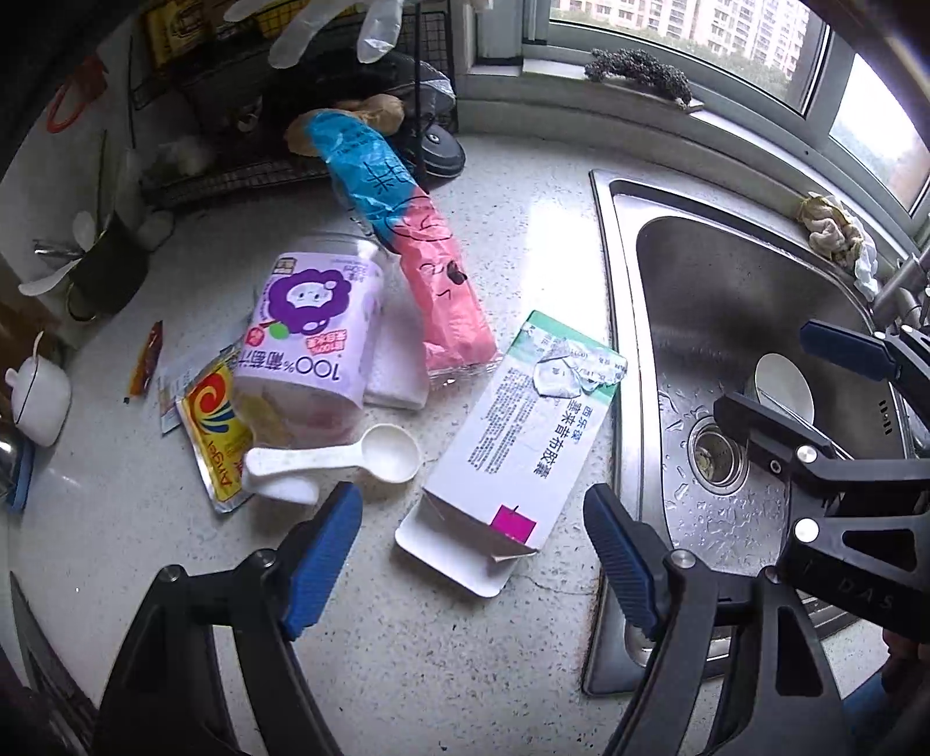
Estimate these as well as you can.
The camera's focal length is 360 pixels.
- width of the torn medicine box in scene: 5 cm
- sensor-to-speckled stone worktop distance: 27 cm
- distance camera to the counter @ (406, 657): 13 cm
